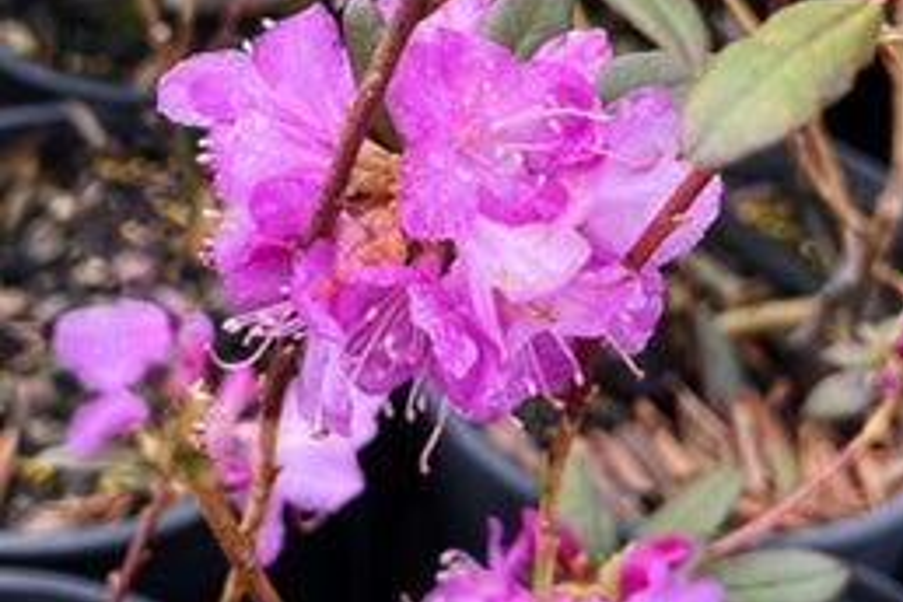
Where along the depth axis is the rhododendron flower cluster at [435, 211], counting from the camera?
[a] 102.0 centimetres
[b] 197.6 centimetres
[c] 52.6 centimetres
[c]
